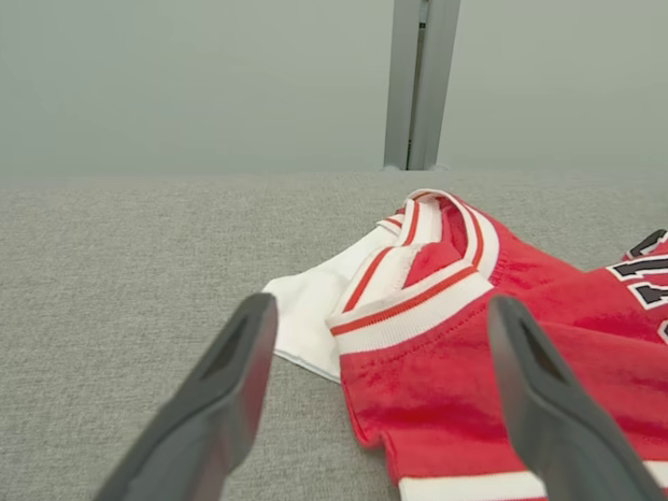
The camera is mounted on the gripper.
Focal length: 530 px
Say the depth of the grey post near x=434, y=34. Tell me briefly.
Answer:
Estimated at 63.9 cm.
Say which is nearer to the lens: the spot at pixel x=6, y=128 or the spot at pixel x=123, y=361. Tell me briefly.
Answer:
Closer: the spot at pixel x=123, y=361
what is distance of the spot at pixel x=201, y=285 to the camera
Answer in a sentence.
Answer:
It's roughly 26.4 cm from the lens.
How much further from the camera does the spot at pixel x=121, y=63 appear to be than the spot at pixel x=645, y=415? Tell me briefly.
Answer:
by 45.6 cm
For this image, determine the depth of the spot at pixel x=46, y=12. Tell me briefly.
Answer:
Depth: 59.2 cm.
